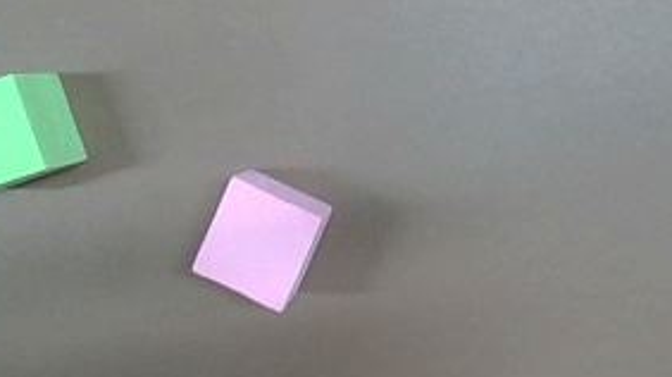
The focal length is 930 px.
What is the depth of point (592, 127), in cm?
59.2
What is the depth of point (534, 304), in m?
0.598
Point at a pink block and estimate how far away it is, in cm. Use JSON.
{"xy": [265, 232], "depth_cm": 53.6}
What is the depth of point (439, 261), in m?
0.599
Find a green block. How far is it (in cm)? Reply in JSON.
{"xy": [5, 132], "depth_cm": 54.3}
